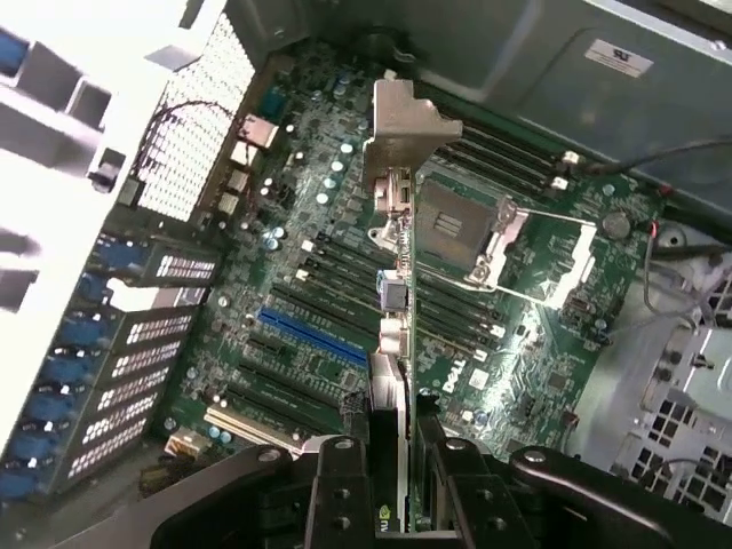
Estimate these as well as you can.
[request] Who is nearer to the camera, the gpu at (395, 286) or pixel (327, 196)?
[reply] gpu at (395, 286)
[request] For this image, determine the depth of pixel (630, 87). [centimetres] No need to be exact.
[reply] 25
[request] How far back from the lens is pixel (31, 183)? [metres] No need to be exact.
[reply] 0.36
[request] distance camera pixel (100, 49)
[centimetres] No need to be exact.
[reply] 36
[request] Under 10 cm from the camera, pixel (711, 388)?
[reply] no
